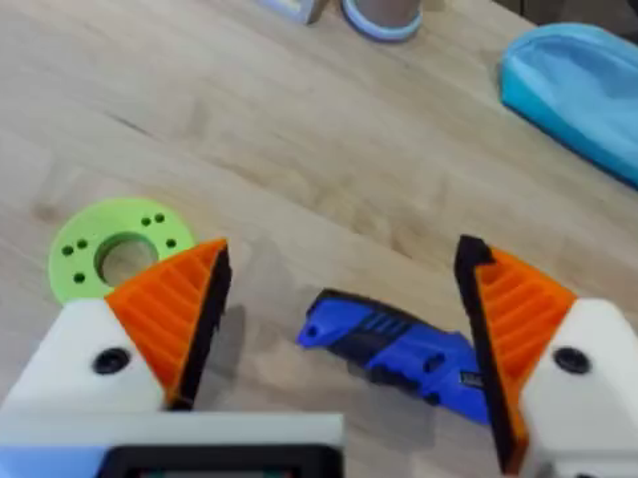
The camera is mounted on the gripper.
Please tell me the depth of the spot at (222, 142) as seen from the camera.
about 14.7 inches
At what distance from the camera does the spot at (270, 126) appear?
about 15.3 inches
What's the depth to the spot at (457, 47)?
about 18.4 inches
